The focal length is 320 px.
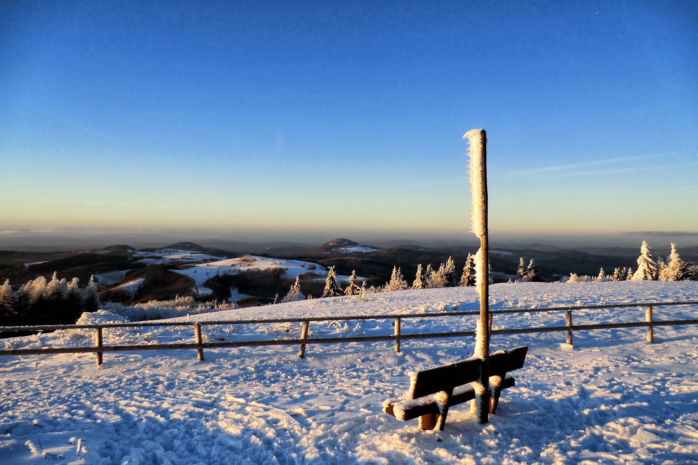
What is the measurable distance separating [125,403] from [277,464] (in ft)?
13.5

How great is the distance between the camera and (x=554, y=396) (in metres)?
5.95

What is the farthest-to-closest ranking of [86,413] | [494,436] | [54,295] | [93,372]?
1. [54,295]
2. [93,372]
3. [86,413]
4. [494,436]

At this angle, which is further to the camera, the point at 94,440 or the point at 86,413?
the point at 86,413

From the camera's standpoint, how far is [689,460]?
13.6 ft

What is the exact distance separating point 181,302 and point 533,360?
47.6 metres

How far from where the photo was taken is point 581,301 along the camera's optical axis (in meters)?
16.1

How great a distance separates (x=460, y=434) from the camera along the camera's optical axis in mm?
4703

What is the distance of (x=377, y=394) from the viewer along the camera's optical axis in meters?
6.59

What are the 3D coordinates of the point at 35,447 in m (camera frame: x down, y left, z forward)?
(3.04, 4.43, 4.47)

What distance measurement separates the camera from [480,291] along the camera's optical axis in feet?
16.2

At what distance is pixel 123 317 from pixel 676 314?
27375 mm

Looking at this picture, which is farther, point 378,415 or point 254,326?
point 254,326

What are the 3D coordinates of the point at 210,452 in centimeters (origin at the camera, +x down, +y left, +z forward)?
(322, 201, 461)

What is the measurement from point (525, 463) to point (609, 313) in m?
13.5

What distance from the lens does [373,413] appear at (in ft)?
18.2

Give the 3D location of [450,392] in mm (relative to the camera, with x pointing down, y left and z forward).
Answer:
(2357, -1494, 4664)

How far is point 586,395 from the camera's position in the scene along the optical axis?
5953 mm

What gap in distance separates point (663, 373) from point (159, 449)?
1041 centimetres

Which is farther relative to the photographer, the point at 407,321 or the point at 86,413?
the point at 407,321

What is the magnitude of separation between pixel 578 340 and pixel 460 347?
13.5 feet

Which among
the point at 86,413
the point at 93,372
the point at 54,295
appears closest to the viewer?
the point at 86,413

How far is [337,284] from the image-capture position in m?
49.9
